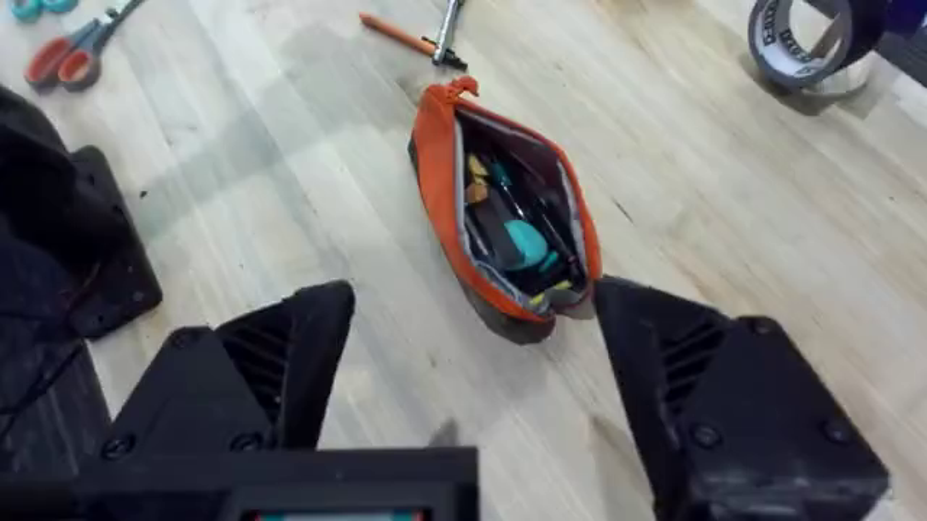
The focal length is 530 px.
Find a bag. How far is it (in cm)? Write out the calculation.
Location: (507, 210)
Edge pixels: (446, 86), (558, 310)
Apparent size = √((558 - 446)² + (310 - 86)²) = 250 px
Physical size ≈ 19.9 cm
Depth = focal length · physical size / apparent size = 530 · 19.9 / 250 = 42.2 cm
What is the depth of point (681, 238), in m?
0.45
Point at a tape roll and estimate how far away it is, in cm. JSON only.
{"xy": [790, 65], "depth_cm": 48.9}
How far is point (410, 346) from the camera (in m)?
0.43
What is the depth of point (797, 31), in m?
0.53
